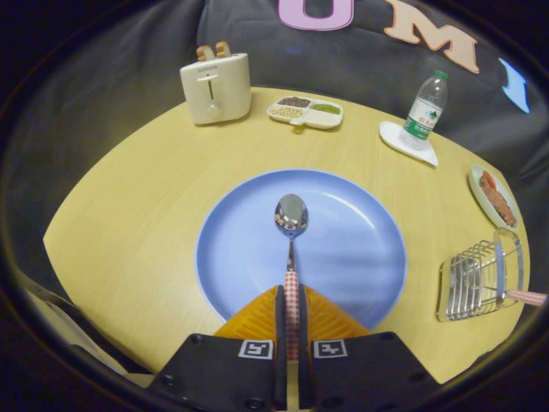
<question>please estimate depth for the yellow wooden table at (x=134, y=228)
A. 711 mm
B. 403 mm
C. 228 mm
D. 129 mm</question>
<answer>C</answer>
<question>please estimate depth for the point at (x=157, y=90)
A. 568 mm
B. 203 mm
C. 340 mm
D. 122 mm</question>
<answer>A</answer>
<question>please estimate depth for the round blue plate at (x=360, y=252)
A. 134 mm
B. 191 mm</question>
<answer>B</answer>
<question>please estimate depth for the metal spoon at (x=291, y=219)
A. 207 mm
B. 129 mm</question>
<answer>A</answer>
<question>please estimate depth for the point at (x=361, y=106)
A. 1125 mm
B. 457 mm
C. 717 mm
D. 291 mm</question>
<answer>B</answer>
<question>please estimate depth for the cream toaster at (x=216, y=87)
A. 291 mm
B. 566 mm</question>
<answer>A</answer>
